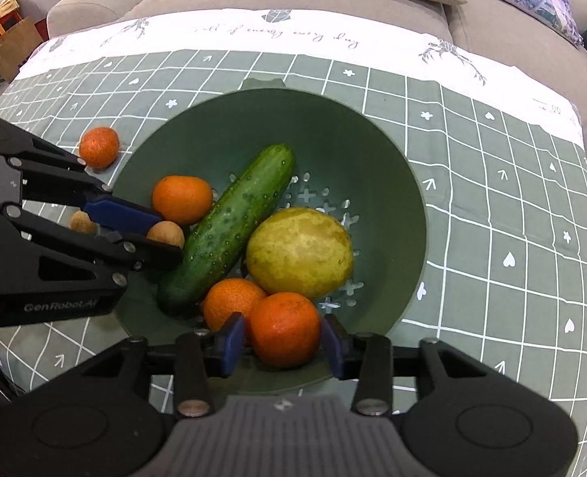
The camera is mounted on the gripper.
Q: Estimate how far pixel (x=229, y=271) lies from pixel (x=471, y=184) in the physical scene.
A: 242 mm
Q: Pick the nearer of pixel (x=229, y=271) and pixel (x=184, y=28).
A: Pixel (x=229, y=271)
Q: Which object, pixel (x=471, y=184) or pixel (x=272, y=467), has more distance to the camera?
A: Pixel (x=471, y=184)
